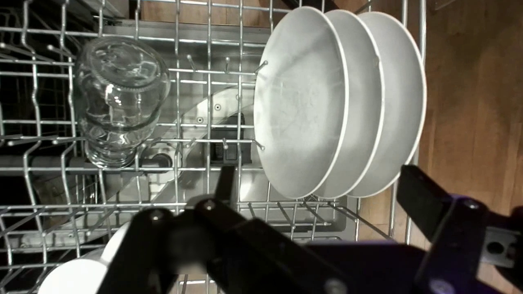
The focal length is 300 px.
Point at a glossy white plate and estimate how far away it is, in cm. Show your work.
Pixel: (360, 48)
Edges: (346, 193), (357, 17)
Size in pixels = √((357 − 346)² + (193 − 17)²) = 176 px
Physical size ≈ 15.9 cm
Depth = focal length × physical size / size in pixels = 300 × 15.9 / 176 = 27.1 cm
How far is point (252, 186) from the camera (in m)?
0.418
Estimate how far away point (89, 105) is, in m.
0.254
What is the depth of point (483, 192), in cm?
113.5
